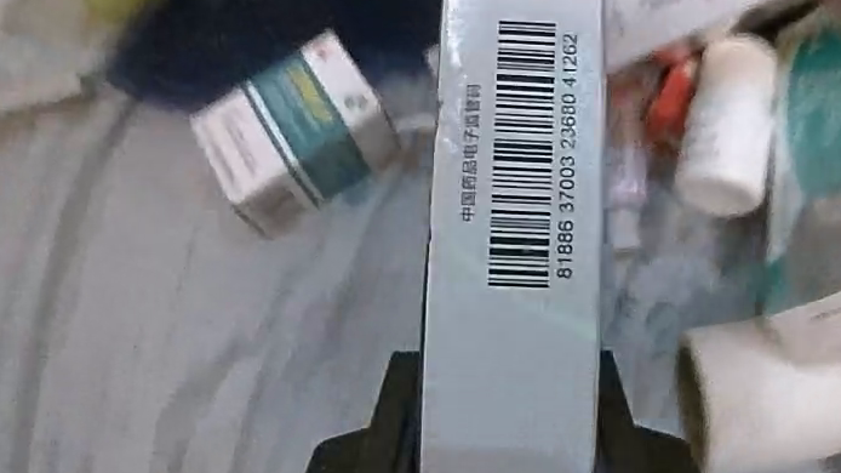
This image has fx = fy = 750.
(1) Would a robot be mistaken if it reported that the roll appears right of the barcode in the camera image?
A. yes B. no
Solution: B
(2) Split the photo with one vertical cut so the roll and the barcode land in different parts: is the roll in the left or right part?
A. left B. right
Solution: B
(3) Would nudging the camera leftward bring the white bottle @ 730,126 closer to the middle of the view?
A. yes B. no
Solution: B
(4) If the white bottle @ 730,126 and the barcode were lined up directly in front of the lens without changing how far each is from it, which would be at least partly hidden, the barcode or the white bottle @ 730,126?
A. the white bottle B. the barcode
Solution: A
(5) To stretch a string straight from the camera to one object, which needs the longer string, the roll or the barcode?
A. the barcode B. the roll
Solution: B
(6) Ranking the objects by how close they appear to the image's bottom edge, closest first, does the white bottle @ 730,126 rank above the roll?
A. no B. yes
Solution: A
